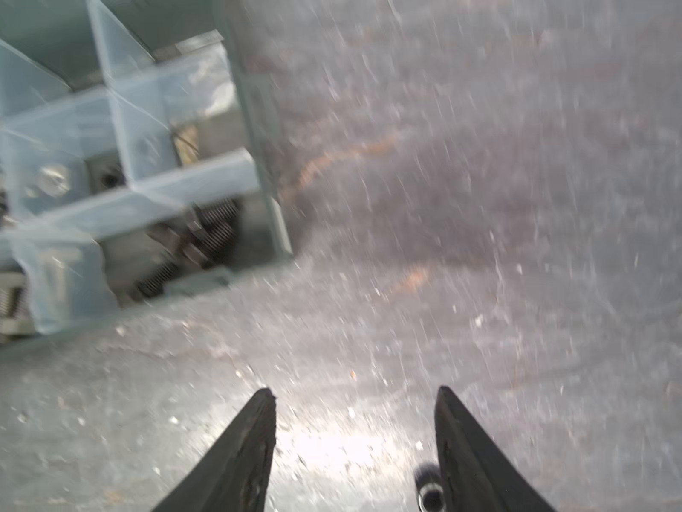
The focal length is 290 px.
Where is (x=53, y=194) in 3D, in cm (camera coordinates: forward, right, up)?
(20.7, -19.8, 4.0)

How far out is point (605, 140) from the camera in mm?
208

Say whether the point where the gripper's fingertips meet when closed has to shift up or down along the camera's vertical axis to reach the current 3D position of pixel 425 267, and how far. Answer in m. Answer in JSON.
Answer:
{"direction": "up", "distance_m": 0.039}

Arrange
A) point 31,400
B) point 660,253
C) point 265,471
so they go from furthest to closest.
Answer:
point 31,400
point 660,253
point 265,471

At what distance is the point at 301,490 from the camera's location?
0.213m

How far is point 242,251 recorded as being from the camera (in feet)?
0.736

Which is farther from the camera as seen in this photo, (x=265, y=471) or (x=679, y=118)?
(x=679, y=118)

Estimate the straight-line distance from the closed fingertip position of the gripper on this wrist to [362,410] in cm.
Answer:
13.1

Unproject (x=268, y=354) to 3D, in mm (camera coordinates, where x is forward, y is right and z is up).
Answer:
(221, -54, -69)

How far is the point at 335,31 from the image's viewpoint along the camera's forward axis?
0.757ft

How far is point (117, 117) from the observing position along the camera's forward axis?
177 millimetres

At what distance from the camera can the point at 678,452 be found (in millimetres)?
193

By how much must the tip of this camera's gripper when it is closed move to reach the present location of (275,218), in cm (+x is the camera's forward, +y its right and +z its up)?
(8.2, -4.4, 6.9)

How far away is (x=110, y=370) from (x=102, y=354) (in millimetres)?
13

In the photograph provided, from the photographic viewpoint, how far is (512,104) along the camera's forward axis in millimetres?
216

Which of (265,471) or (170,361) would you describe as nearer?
(265,471)

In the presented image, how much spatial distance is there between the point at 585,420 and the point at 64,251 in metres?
0.378

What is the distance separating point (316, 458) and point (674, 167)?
1.109 feet

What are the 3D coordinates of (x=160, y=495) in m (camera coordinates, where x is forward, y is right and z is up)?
(0.222, -0.131, -0.163)

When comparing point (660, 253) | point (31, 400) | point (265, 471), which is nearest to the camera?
point (265, 471)

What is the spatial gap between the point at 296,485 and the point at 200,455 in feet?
0.243

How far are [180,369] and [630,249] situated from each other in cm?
34.9

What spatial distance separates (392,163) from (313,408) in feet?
0.600

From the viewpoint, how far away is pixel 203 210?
0.692 feet

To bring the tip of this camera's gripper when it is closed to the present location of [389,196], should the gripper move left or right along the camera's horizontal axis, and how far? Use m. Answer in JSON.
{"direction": "right", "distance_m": 0.035}

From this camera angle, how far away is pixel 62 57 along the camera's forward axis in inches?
8.61

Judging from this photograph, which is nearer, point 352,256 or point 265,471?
point 265,471
